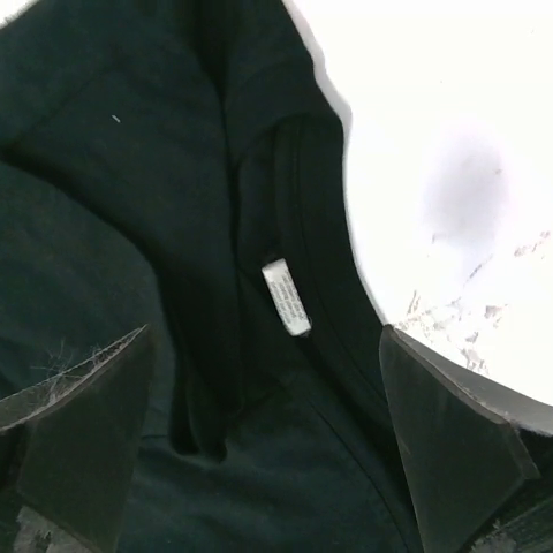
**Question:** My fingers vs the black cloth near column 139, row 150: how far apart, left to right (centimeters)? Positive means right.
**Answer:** -6.0

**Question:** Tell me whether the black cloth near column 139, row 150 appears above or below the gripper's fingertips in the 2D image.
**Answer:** Above.

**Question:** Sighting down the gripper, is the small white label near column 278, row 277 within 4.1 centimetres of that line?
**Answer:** Yes.

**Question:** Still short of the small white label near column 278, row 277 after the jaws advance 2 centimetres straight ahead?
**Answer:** Yes.

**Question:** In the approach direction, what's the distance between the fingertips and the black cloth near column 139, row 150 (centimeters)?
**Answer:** 10.3

